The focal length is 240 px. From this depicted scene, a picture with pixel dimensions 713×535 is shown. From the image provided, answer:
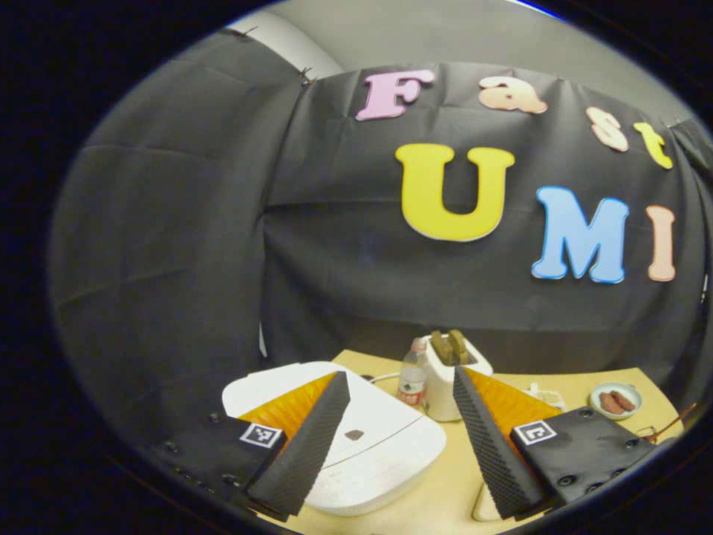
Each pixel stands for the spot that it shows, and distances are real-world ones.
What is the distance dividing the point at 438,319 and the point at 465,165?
53.3 centimetres

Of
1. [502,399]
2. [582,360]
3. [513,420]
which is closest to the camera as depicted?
[513,420]

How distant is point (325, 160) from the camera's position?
76.5cm

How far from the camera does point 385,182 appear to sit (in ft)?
2.219

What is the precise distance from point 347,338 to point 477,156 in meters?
0.795

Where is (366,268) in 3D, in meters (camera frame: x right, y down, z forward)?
(0.030, 0.004, 0.728)

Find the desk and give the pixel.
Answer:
[443,497]

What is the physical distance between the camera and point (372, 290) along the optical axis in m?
0.730

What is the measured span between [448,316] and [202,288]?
0.789 metres

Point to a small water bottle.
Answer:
(412,374)

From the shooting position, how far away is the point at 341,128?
745mm

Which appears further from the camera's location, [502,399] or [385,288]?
[385,288]

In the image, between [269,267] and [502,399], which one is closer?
[502,399]

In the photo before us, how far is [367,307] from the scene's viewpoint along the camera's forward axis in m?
0.748

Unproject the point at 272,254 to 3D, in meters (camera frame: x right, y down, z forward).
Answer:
(-0.324, -0.056, 0.867)

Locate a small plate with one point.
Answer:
(616,402)

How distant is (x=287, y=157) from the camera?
2.737 feet

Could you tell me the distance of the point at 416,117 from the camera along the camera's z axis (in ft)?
2.080

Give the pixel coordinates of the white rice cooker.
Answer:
(376,445)

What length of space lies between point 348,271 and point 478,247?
40.3 centimetres

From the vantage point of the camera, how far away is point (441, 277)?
643 millimetres

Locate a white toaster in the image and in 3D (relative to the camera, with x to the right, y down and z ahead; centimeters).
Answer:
[445, 374], at (18.6, 26.9, 44.3)
